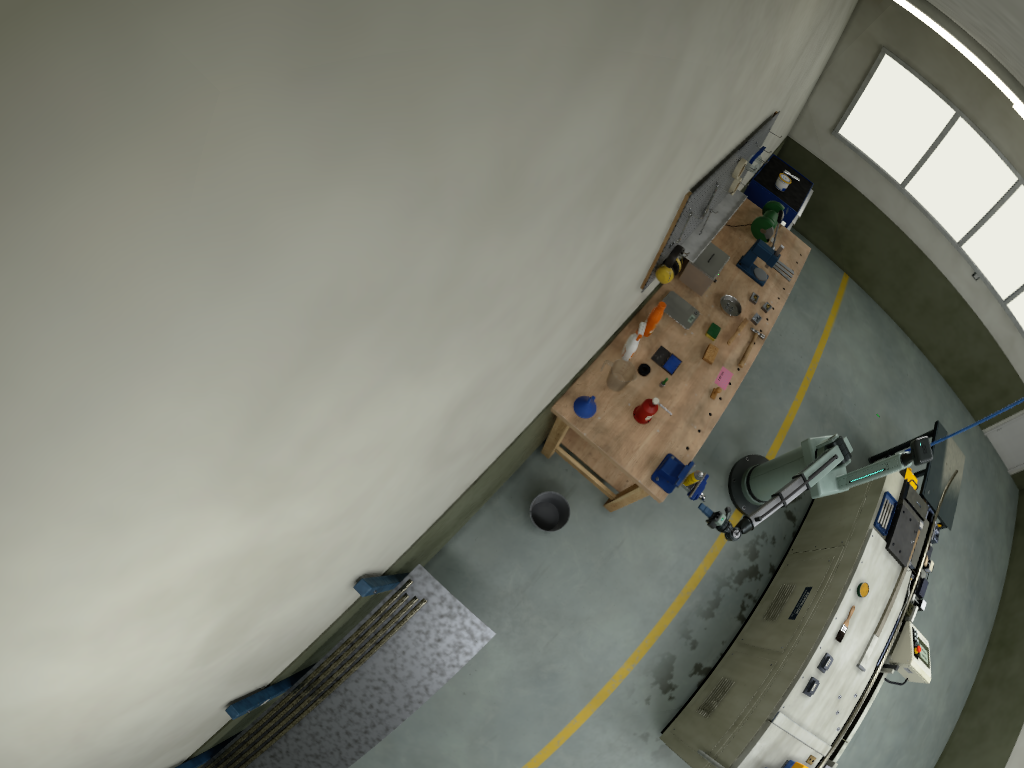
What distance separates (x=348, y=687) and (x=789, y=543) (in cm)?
305.6

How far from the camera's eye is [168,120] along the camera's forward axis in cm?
15.8

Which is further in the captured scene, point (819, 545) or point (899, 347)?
point (899, 347)

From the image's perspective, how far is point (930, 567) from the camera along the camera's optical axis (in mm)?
1698

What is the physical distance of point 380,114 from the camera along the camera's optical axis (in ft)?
0.934

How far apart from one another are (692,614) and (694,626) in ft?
0.293

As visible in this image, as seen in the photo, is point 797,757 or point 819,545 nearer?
point 797,757

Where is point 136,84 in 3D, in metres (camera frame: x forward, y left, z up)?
(0.126, 0.199, 0.159)

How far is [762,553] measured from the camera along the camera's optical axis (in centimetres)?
261.5

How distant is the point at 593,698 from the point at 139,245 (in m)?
3.000

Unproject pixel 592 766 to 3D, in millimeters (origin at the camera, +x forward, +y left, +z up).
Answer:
(1998, -524, -2489)

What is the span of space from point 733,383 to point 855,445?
6.914ft

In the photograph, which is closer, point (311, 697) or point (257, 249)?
point (257, 249)

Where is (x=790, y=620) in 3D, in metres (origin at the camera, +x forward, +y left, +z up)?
(1.933, -1.663, -1.412)

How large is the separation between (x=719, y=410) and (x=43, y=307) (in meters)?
2.383

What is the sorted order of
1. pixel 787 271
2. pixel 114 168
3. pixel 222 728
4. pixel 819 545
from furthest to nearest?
pixel 787 271, pixel 819 545, pixel 222 728, pixel 114 168

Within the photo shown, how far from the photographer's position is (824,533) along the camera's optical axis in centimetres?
227.0

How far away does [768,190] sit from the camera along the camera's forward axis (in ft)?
9.067

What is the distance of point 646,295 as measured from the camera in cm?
222.7

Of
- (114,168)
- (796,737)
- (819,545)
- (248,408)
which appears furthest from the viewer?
(819,545)

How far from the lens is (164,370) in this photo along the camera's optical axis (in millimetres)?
270

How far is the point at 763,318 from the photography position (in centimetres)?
234.9

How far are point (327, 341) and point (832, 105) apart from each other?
471.7 centimetres
